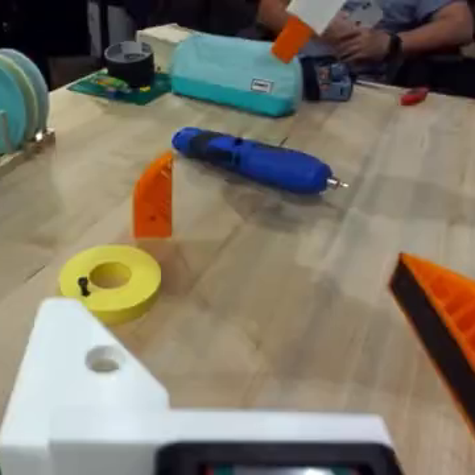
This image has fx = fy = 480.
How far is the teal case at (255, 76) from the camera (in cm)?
82.0
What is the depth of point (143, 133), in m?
0.71
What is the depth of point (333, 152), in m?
0.66
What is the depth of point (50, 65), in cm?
242.9
